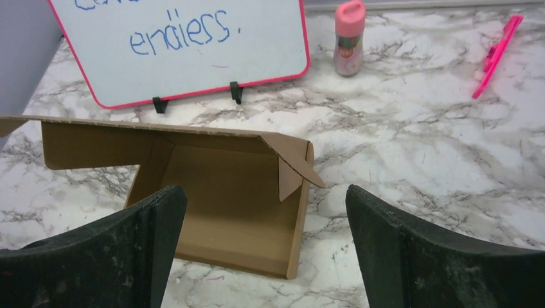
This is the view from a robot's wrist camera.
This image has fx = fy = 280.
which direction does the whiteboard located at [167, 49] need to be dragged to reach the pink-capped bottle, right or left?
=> right
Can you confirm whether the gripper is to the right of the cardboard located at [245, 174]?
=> Yes
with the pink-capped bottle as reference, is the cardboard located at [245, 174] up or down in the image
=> down
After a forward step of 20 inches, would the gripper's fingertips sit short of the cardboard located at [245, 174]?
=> No
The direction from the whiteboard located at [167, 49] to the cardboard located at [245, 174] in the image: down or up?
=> down
